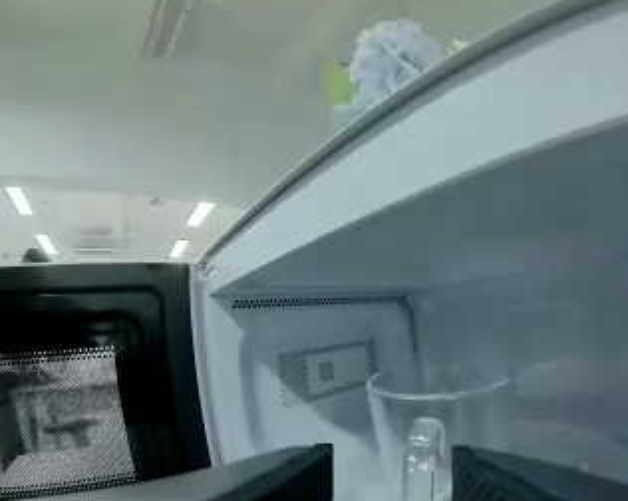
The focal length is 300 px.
**Question:** distance from camera to pixel 273,166 (feet)?
**Answer:** 10.1 ft

**Question:** How far does the camera sit from pixel 285,64 (feet)?
**Answer:** 9.6 ft

**Question:** Give me the depth of pixel 275,68. Use feet.
**Answer:** 9.7 ft

**Question:** Of pixel 295,108 and pixel 185,225, which one is farther from the camera?
**Answer:** Pixel 185,225

**Question:** please estimate depth for pixel 169,100
Use feet.
**Answer:** 8.6 ft

**Question:** How far is pixel 163,130 from where the picture was taken (feet)?
**Answer:** 8.5 ft

**Question:** how far pixel 169,100 from pixel 273,166
Use feet.
**Answer:** 3.7 ft

